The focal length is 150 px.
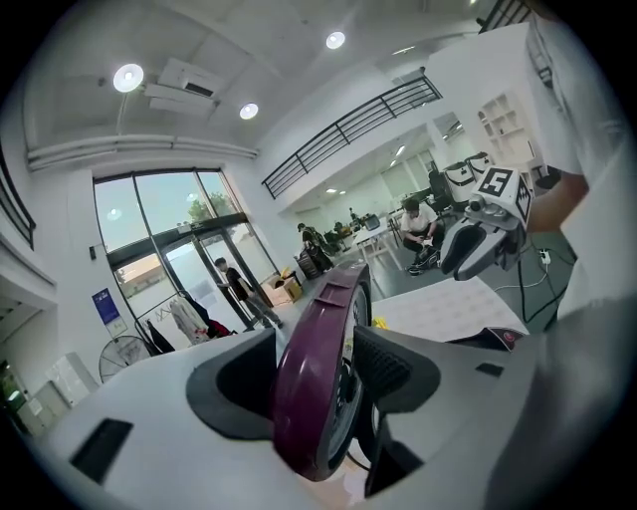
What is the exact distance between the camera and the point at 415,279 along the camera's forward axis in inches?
71.91

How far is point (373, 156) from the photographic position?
13.127ft

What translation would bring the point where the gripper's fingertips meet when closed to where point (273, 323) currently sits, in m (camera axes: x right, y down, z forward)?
(-0.836, 1.332, 2.772)

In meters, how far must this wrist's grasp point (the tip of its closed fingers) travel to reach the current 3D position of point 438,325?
0.59

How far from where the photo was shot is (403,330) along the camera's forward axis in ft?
1.68

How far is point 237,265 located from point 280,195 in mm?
2841

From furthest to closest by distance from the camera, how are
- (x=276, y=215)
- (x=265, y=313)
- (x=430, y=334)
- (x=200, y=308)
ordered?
(x=276, y=215), (x=265, y=313), (x=200, y=308), (x=430, y=334)

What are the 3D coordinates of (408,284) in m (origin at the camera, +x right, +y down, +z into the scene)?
(1.294, 0.389, 1.830)

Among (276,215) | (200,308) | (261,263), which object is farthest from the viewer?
(276,215)

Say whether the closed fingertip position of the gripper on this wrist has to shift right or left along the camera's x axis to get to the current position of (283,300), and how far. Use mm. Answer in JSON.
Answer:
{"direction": "left", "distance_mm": 743}

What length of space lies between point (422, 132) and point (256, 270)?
6587 millimetres

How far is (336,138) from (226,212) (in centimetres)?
376.2

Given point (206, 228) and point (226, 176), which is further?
point (226, 176)

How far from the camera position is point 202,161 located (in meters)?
3.15

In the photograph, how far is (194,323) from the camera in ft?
5.93

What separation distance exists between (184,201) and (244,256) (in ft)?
6.57

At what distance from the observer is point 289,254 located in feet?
15.62

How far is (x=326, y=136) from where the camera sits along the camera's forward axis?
3.69 m

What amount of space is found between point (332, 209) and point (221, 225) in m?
4.96

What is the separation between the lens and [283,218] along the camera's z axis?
5230 millimetres

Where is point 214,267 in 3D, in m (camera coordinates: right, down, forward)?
(-2.162, 0.252, 2.935)

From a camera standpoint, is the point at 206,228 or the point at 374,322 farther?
the point at 206,228

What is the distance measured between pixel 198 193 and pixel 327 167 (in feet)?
11.90

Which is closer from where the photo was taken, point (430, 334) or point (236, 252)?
point (430, 334)

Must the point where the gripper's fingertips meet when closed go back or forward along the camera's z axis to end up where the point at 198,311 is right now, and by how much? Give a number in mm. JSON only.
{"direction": "forward", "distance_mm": 1845}

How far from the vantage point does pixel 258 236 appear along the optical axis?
4.27 meters

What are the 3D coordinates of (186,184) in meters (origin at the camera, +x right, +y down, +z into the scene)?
(-3.187, -1.791, 2.895)
